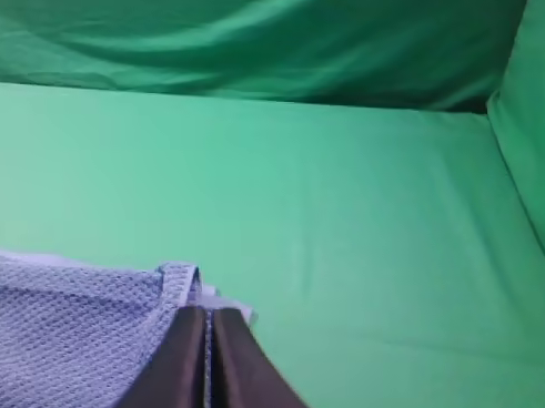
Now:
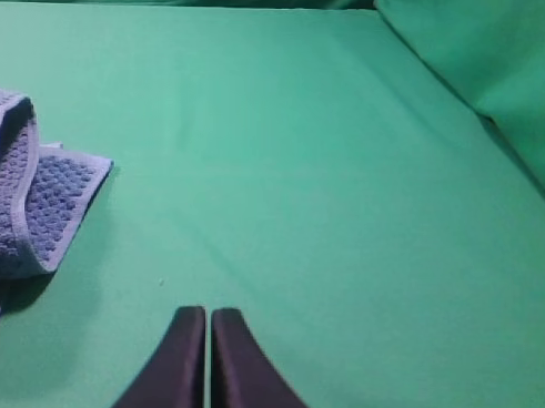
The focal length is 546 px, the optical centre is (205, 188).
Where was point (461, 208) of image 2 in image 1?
[518, 387]
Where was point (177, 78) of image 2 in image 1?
[301, 207]
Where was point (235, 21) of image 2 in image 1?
[354, 127]
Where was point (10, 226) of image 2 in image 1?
hidden
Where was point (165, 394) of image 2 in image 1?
on the gripper
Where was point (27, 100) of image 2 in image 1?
[197, 269]
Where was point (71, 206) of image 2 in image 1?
hidden
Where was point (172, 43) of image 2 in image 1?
[298, 159]
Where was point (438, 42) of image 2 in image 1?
[535, 190]
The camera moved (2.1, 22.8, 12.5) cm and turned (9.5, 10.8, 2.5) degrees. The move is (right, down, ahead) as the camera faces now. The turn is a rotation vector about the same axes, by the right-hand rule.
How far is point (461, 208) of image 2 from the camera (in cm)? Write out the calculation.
Match in image 1: (518, 387)
Lens distortion: small
Without the rotation = (518, 387) rotated by (-9.5, -10.8, -2.5) degrees = (420, 462)
Parallax in y = 462 - 208 = 254 px
Pixels from centre = 462 - 188 = 274 px
Depth = (focal length · move down - pixels from centre · move ahead) / parallax = (546 · 22.8 - 274 · 12.5) / 254 = (12448.8 - 3425) / 254 = 9023.8 / 254 = 35.5 cm
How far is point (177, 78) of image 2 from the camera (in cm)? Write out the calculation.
Match in image 1: (301, 207)
Lens distortion: small
Without the rotation = (301, 207) rotated by (-9.5, -10.8, -2.5) degrees = (200, 296)
Parallax in y = 296 - 78 = 218 px
Pixels from centre = 296 - 188 = 108 px
Depth = (focal length · move down - pixels from centre · move ahead) / parallax = (546 · 22.8 - 108 · 12.5) / 218 = (12448.8 - 1350) / 218 = 11098.8 / 218 = 50.9 cm
